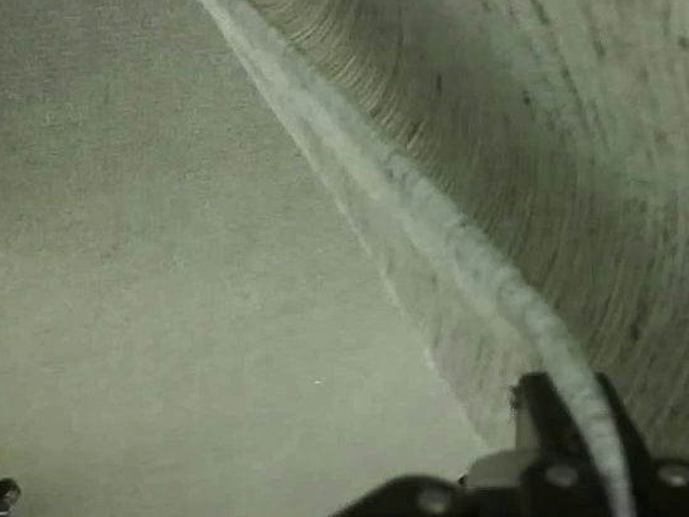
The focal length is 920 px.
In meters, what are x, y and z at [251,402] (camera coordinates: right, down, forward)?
(-0.258, 0.403, 2.565)

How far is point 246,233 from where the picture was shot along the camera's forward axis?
2128 millimetres

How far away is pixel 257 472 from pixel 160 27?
1539mm

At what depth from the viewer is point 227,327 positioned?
2.318m

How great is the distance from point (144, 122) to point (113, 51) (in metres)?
0.167

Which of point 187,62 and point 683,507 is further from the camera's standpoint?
point 187,62

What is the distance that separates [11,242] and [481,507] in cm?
191.6

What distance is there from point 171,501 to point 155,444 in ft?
1.001

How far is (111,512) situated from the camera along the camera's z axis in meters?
2.682

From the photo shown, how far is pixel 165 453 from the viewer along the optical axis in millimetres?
2587

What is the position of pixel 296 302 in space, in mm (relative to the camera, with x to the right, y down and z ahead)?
(-120, 112, 2345)

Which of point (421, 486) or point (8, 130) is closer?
point (421, 486)

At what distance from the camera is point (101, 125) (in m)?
1.798

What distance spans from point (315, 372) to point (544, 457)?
247.0cm

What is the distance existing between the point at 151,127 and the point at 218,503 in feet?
4.719

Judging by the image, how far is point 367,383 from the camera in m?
2.714

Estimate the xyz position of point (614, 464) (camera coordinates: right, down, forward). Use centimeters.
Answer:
(3.9, 3.0, 13.0)

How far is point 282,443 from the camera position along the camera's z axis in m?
2.760

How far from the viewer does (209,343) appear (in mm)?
2339

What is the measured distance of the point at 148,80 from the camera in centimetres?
177.4
